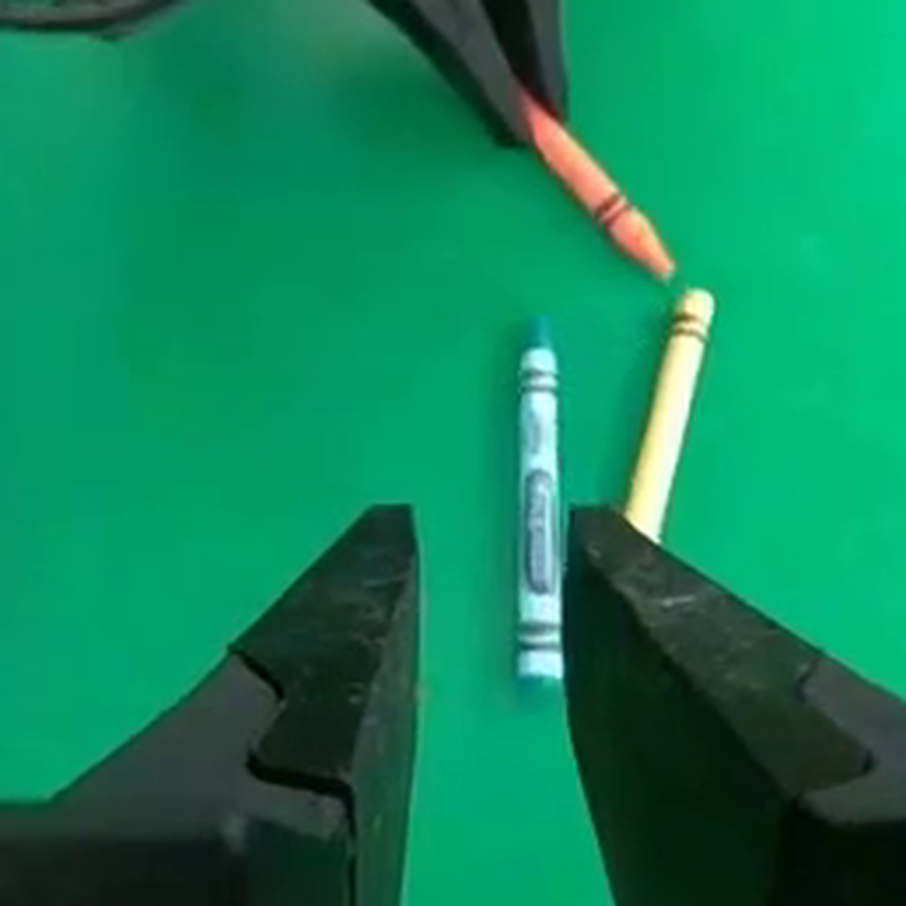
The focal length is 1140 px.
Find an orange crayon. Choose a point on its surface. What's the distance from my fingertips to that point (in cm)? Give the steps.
Where the fingertips would meet: pixel (511, 569), depth: about 10.9 cm
Orange crayon: pixel (561, 152), depth: about 29.7 cm
Ahead = object depth - fingertip depth = 29.7 - 10.9 = 18.8 cm
Right of the fingertips: about 3.1 cm
Down from the fingertips: about -7.7 cm
Total distance = sqrt(ahead^2 + right^2 + down^2) = sqrt(18.8^2 + 3.1^2 + (-7.7)^2) = 20.6 cm
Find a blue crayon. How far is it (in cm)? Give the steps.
Pixel: (536, 365)
Opposite edges: (538, 323), (538, 680)
Span in pixels = 680 - 323 = 357 px
Real span: about 8.6 cm
Depth = focal length * real span / span in pixels = 1140 * 8.6 / 357 = 27.5 cm
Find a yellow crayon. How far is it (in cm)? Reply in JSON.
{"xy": [694, 313], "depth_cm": 27.4}
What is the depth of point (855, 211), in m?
0.296
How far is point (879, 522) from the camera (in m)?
0.259
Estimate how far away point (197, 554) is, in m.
0.256
